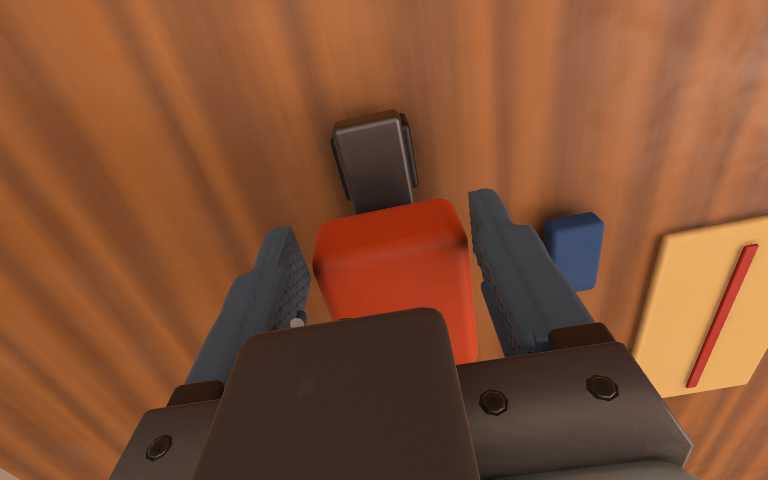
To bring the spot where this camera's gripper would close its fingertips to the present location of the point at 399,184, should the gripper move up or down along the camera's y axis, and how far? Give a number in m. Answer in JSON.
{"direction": "up", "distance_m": 0.029}

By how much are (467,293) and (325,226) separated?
2.92 inches

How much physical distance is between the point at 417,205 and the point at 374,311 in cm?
5.4

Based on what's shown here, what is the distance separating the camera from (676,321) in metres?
0.332

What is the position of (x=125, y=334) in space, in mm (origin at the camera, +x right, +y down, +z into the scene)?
(-212, 78, 313)

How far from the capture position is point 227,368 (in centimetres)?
9.6

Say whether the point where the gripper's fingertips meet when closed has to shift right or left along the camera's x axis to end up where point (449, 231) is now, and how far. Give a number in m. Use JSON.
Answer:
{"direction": "right", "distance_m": 0.027}

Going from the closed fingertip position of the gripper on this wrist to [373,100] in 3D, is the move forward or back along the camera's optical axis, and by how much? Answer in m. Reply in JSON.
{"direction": "forward", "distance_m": 0.062}

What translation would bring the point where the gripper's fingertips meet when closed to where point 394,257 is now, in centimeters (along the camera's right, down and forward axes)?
(0.4, 0.9, 0.2)

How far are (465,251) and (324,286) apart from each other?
63 mm

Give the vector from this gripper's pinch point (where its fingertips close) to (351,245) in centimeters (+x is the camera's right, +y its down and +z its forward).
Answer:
(-1.4, 0.4, 0.7)

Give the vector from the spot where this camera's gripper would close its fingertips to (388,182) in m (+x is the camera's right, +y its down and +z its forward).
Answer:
(0.002, -0.030, 0.048)

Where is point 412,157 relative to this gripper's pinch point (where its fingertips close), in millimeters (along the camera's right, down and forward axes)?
(16, -45, 58)

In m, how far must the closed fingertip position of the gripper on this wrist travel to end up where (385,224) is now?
0.017

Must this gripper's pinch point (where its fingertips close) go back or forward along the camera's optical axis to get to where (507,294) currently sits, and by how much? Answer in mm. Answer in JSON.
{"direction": "back", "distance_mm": 59}

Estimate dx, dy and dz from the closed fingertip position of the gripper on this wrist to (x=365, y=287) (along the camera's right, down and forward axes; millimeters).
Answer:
(-8, 22, 10)

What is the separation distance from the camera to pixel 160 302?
296 millimetres

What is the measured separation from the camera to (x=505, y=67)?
21.4cm

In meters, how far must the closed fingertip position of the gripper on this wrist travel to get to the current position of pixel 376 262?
0.012

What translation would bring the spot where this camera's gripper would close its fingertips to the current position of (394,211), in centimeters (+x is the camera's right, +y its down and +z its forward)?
(0.5, -1.2, 2.3)
